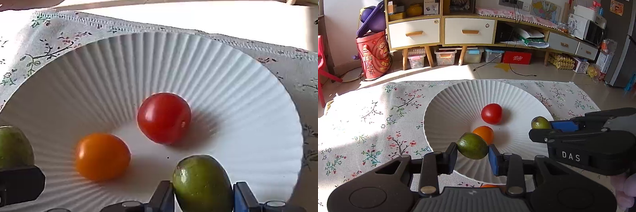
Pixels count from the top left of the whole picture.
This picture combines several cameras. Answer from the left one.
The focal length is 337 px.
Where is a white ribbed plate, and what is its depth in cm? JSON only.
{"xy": [242, 85], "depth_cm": 25.1}
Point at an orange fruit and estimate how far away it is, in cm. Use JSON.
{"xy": [102, 156], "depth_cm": 20.7}
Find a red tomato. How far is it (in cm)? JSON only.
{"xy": [163, 118], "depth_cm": 22.8}
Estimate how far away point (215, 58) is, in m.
0.27
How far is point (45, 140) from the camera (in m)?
0.22
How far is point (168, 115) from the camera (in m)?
0.23
